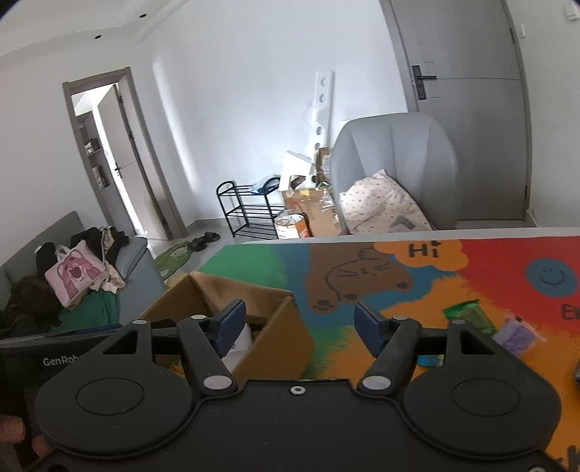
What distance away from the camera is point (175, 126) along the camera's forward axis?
2.38 metres

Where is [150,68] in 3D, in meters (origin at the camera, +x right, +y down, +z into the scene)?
(-1.540, -1.785, 2.108)

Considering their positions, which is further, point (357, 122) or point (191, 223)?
point (191, 223)

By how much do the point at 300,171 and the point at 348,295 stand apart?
1536mm

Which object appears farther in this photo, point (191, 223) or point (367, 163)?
point (191, 223)

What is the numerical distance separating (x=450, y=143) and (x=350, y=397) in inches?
36.49

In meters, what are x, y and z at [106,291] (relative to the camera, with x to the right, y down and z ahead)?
(-1.124, 0.304, 1.282)

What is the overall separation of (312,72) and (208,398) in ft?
6.55

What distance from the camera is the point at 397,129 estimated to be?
89.3 cm

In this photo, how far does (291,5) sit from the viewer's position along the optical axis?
1397 mm

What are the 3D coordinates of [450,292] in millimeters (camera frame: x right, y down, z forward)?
(200, 70, 310)

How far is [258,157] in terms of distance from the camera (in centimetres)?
218.5

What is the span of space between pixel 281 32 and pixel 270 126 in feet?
2.53

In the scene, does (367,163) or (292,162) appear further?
(292,162)

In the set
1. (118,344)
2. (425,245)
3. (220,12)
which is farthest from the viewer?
(220,12)

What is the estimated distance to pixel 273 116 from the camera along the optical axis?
1.93m

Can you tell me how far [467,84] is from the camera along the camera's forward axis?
1250mm

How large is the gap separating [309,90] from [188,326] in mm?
1967

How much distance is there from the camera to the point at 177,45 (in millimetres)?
1872

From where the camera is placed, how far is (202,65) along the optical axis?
1914 mm

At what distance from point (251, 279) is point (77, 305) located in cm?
149.3

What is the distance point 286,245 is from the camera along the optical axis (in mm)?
545

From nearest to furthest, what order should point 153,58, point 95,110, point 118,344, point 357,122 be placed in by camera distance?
1. point 118,344
2. point 357,122
3. point 153,58
4. point 95,110
